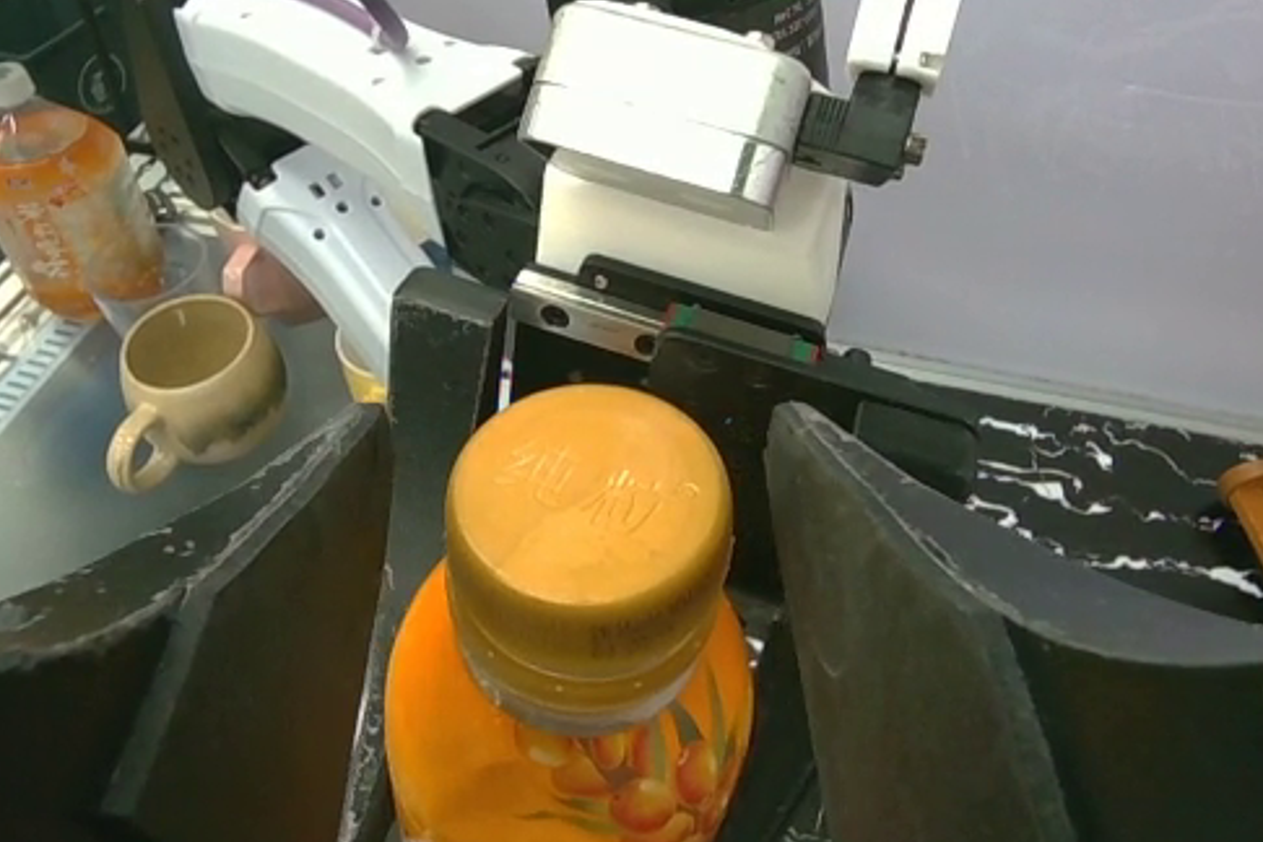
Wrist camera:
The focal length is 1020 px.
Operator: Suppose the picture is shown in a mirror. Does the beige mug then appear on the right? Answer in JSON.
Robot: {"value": "yes"}
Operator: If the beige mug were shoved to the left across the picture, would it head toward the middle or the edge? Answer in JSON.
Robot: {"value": "the edge"}
